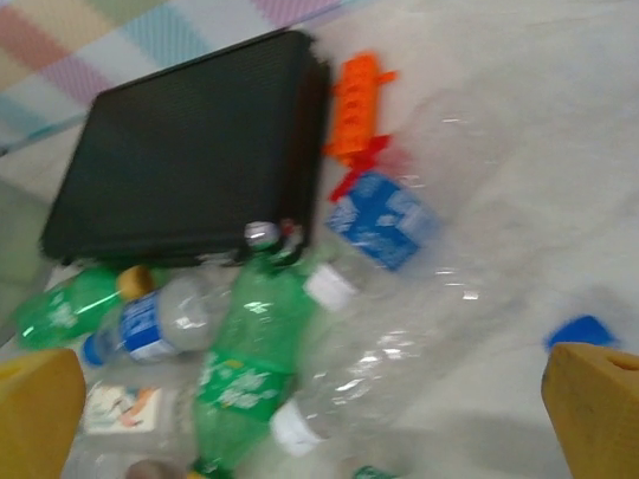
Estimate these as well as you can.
The horizontal direction the green bottle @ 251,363 must move in the image to reach the blue label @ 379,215 is right.
Since the black case @ 200,148 won't move, the blue label must go to the left in the image to meet it.
The way the black case @ 200,148 must go, vertically in the frame, to land at the green bottle is down.
Considering only the image's vertical axis, the way the blue label lies from the green bottle is up.
